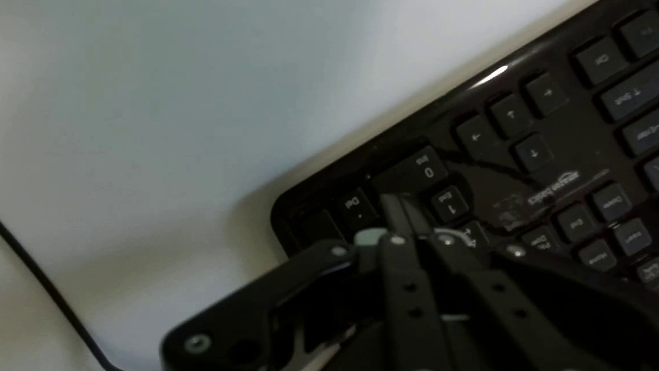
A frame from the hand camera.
Which object lies further away from the lens, point (211, 332) or point (61, 147)?
Point (61, 147) is the more distant one.
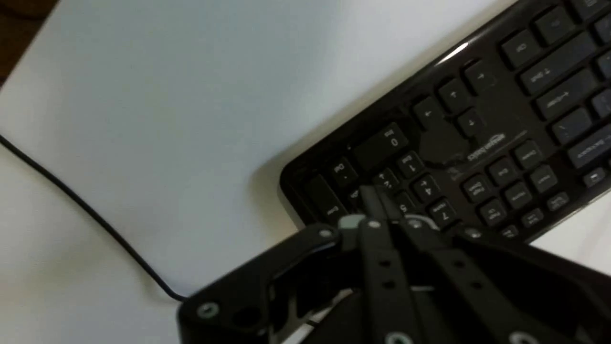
Which object lies further away from the lens, point (74, 292) or point (323, 235)?
Point (74, 292) is the more distant one.
